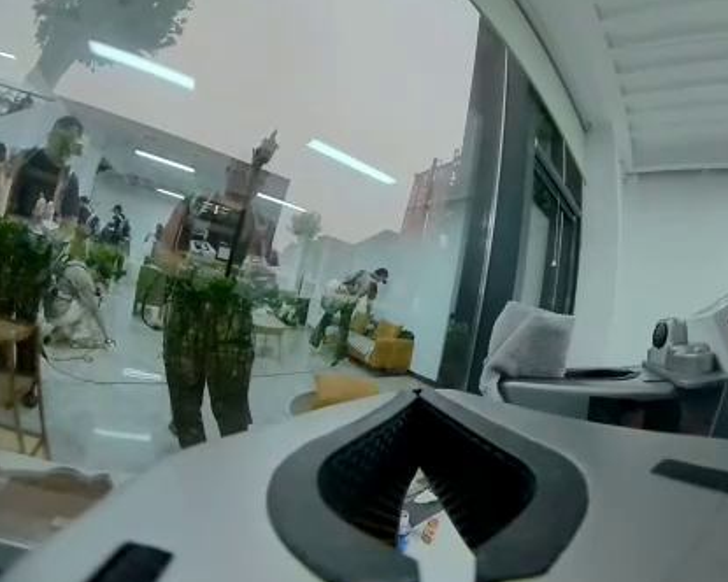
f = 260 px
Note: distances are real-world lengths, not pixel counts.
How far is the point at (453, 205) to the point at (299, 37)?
844 mm
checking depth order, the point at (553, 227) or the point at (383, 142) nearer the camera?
The point at (383, 142)
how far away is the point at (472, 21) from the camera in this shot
921 mm
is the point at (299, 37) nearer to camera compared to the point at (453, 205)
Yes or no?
Yes
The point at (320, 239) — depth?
804 mm
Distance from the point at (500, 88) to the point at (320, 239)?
1101 mm
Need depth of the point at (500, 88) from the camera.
919 mm
